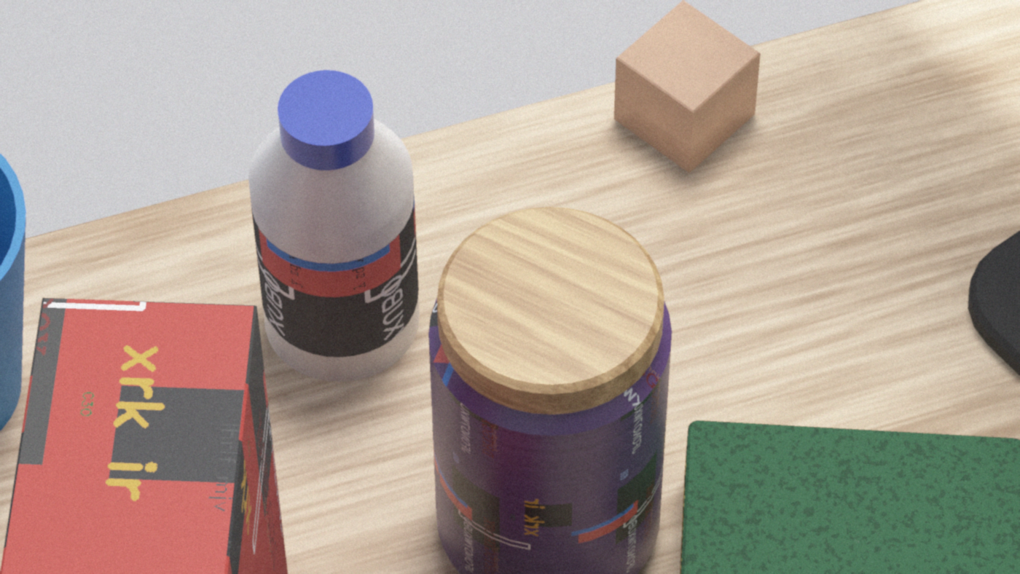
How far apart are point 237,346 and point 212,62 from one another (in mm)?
1183

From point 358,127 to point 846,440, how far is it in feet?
0.614

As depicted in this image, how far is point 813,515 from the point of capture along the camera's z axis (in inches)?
41.80

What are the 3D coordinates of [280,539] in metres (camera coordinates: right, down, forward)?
(-0.071, 0.079, 1.042)

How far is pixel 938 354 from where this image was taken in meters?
1.135

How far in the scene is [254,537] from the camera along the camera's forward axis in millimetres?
963

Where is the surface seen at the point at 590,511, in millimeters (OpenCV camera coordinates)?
(25, 69, 1025)

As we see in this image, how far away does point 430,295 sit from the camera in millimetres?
1150

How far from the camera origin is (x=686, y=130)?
116.0cm

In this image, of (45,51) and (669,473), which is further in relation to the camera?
(45,51)

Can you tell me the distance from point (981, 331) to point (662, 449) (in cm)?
14.9

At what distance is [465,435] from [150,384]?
0.116 m

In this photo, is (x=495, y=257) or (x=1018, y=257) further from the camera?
(x=1018, y=257)

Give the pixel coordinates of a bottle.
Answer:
(335, 232)

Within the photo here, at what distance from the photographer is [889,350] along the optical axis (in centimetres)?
113.6

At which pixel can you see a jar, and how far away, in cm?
(549, 397), 97.4 cm

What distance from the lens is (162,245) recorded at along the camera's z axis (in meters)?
1.162

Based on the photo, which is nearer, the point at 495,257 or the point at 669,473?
the point at 495,257

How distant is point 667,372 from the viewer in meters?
1.006
